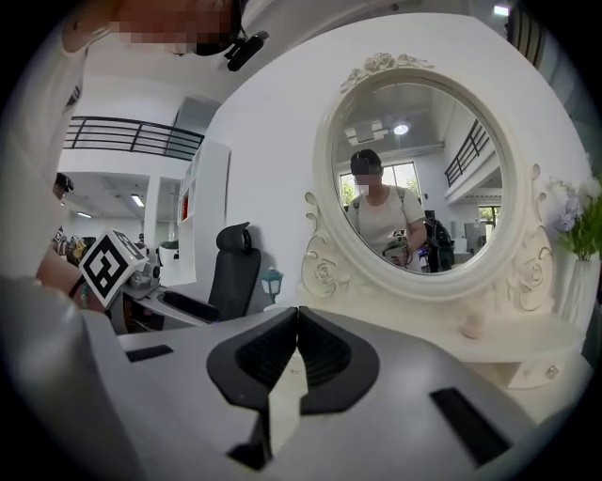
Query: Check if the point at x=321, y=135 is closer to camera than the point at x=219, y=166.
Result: yes
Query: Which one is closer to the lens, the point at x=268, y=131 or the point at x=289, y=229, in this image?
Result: the point at x=289, y=229
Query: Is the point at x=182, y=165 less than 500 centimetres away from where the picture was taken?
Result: yes
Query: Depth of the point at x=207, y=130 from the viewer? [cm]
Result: 253.3 centimetres
